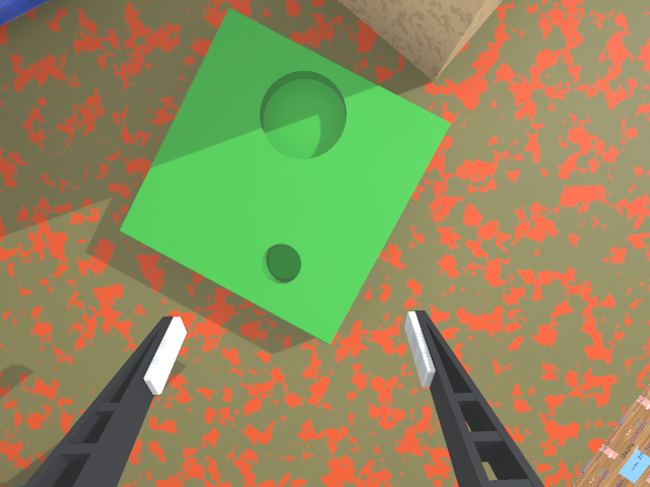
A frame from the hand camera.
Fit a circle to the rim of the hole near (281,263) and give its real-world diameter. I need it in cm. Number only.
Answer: 1.9
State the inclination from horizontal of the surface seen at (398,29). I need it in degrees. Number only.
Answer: 90
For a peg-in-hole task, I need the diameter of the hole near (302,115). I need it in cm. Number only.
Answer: 4.1
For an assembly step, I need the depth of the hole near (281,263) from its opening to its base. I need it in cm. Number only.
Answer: 1.5
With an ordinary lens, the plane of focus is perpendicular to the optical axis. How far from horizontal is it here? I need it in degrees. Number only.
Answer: 3
